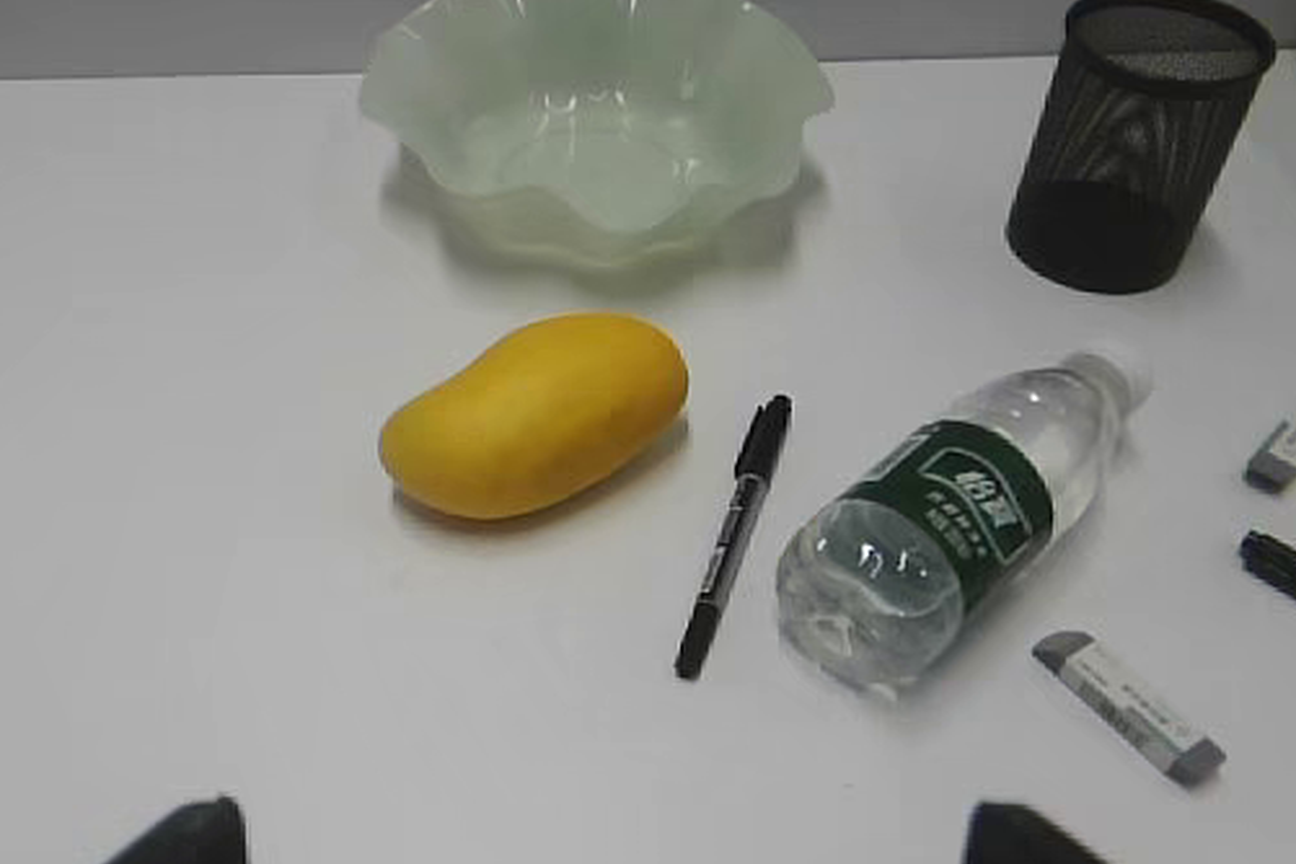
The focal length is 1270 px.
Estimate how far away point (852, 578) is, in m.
0.40
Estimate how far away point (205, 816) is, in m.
0.11
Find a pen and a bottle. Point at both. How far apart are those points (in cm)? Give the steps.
Pen: pixel (761, 443), depth ≈ 48.5 cm
Bottle: pixel (888, 570), depth ≈ 39.4 cm
Offset across the image ≈ 5.3 cm
Depth offset = 48.5 − 39.4 = 9.1 cm
Distance = √(offset across the image² + depth offset²) = √(5.3² + 9.1²) = 10.5 cm
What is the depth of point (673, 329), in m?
0.54
